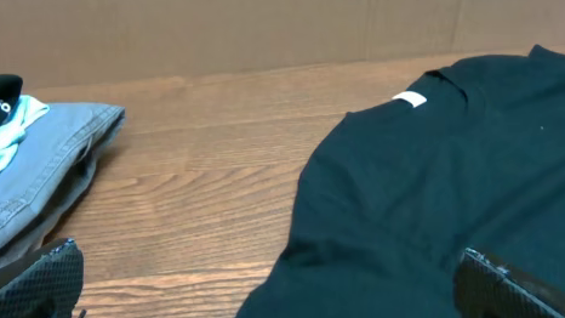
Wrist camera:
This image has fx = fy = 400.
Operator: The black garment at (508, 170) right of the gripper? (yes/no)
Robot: yes
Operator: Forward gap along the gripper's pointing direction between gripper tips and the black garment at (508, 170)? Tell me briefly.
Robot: It's 243 millimeters.
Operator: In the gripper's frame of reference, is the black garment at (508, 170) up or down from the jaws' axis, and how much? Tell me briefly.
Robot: Go 131 millimeters down.
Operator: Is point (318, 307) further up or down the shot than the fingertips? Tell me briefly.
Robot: Point (318, 307) is further down in the shot.
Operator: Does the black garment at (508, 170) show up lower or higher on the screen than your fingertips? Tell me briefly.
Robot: In the camera image, the black garment at (508, 170) appears higher than the fingertips.
